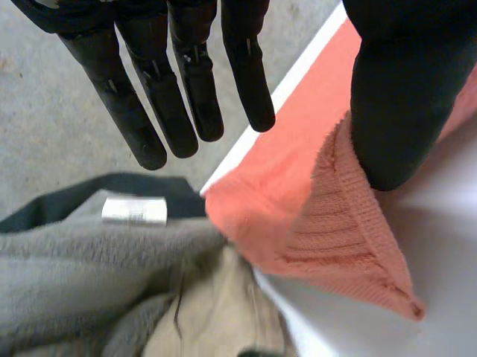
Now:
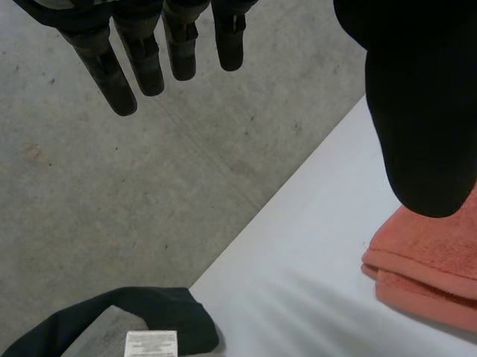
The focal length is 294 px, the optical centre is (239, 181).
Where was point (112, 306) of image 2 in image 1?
[100, 189]
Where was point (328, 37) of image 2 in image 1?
out of view
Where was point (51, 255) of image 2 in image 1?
[45, 173]
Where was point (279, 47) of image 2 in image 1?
out of view
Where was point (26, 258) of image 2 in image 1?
[20, 178]
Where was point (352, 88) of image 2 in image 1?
out of view
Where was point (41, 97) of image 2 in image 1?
out of view
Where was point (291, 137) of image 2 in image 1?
[286, 20]
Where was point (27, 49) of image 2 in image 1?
out of view
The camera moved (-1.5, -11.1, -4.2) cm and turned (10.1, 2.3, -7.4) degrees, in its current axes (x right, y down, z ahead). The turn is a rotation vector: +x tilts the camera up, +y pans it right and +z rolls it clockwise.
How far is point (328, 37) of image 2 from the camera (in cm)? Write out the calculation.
In image 1: out of view, so can't triangulate
Estimated depth ≈ 77.8 cm
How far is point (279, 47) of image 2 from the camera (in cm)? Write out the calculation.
In image 1: out of view, so can't triangulate
Estimated depth ≈ 72.8 cm
